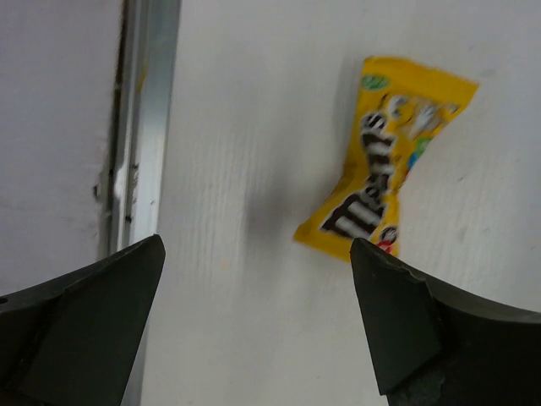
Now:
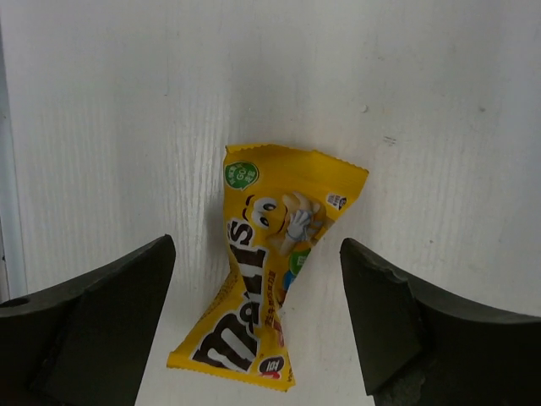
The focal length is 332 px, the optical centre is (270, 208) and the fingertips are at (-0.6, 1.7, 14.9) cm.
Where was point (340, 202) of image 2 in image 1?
[454, 108]
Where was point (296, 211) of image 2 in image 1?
[422, 108]
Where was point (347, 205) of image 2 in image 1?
[458, 112]
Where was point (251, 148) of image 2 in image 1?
[386, 61]
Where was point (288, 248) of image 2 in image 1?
[415, 134]
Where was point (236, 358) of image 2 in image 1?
[362, 224]
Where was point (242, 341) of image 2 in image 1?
[369, 209]
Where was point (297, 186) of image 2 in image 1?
[422, 91]
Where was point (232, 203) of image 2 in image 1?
[367, 102]
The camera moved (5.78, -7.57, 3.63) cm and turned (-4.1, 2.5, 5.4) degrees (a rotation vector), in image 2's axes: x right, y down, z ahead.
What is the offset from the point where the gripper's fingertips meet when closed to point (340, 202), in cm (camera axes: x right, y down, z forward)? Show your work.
In image 1: (454, 108)
Lens distortion: small
Without the rotation = (454, 108) rotated by (4.1, -2.5, -5.4) degrees = (429, 68)
Disparity in y = 68 - 202 = -134 px
Pixels from centre = 68 - 208 = -140 px
Depth = (focal length * move down - pixels from centre * move ahead) / disparity = (332 * (-7.57) - (-140) * 3.63) / (-134) = (-2513.24 - (-508.2)) / (-134) = -2005.04 / (-134) = 15.0 cm
Right of the camera = (x - centre x) * depth / focal length = (340 - 270) * 15.0 / 332 = 3.2 cm
Down from the camera = (y - centre y) * depth / focal length = (202 - 208) * 15.0 / 332 = -0.3 cm
From the fingertips = (right, down, depth) - fingertips = (3.2, -0.3, 15.0) - (-0.6, 1.7, 14.9) = (3.8, -2.0, 0.1) cm
Between the fingers? maybe
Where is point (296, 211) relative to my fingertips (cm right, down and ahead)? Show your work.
In image 1: (422, 108)
Lens distortion: small
Without the rotation = (422, 108) rotated by (4.1, -2.5, -5.4) degrees = (397, 70)
Disparity in y = 70 - 211 = -141 px
Pixels from centre = 70 - 208 = -138 px
Depth = (focal length * move down - pixels from centre * move ahead) / disparity = (332 * (-7.57) - (-138) * 3.63) / (-141) = (-2513.24 - (-500.94)) / (-141) = -2012.3 / (-141) = 14.3 cm
Right of the camera = (x - centre x) * depth / focal length = (296 - 270) * 14.3 / 332 = 1.1 cm
Down from the camera = (y - centre y) * depth / focal length = (211 - 208) * 14.3 / 332 = 0.1 cm
From the fingertips = (right, down, depth) - fingertips = (1.1, 0.1, 14.3) - (-0.6, 1.7, 14.9) = (1.7, -1.6, -0.6) cm
Between the fingers? maybe
